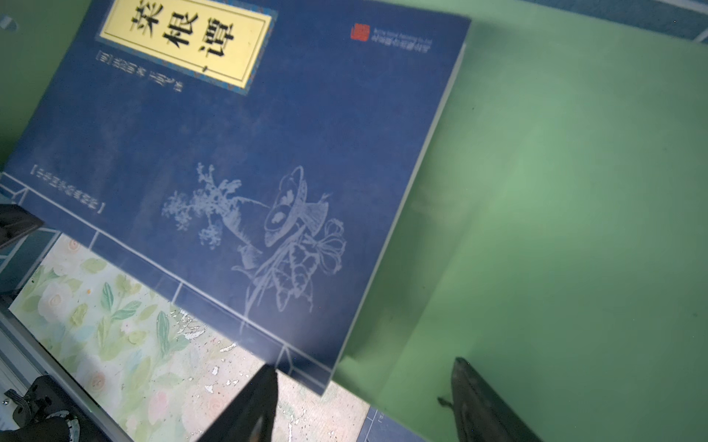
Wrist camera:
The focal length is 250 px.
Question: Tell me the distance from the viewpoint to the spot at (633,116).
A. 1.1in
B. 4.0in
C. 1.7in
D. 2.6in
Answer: B. 4.0in

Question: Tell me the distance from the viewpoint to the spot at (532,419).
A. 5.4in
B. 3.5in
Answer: B. 3.5in

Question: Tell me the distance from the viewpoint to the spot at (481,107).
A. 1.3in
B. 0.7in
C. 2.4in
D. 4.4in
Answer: D. 4.4in

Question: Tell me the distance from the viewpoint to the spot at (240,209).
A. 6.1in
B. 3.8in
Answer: B. 3.8in

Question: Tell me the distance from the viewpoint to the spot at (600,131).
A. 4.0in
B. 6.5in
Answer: A. 4.0in

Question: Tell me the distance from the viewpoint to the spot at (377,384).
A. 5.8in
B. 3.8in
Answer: B. 3.8in

